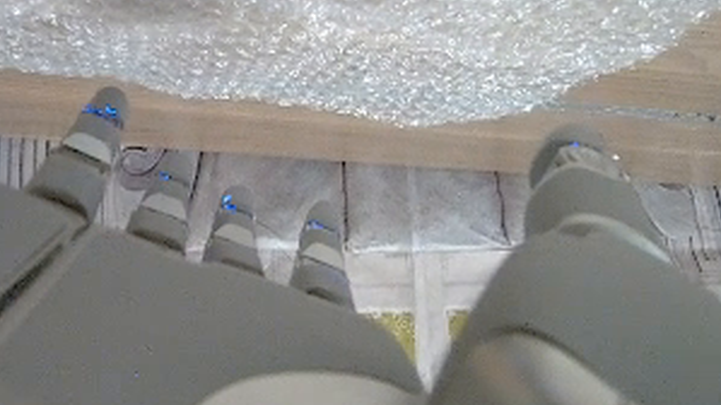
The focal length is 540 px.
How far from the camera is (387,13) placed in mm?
210

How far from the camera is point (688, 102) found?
36.3 cm

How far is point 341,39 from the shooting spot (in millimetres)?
235

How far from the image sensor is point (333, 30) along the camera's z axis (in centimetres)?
22.4

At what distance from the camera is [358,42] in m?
0.239

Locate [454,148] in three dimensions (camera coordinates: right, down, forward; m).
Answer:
(0.082, -0.048, 0.510)

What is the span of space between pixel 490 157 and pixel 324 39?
1.163 feet

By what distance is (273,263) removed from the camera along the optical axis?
0.562m

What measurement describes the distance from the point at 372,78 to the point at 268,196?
304 mm

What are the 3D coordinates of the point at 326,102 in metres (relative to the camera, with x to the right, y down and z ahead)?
(-0.022, -0.057, 0.324)

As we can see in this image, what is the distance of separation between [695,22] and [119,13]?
23.1cm

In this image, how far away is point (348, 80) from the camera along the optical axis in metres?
0.291

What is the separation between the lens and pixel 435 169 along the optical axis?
0.626m

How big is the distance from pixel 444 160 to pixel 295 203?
0.526ft

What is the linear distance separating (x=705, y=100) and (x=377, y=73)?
0.207m

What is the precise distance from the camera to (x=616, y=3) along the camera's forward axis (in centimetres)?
20.8

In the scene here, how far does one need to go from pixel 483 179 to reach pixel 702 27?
1.307ft

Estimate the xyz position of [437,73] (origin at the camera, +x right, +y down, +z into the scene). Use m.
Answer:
(0.038, -0.063, 0.286)
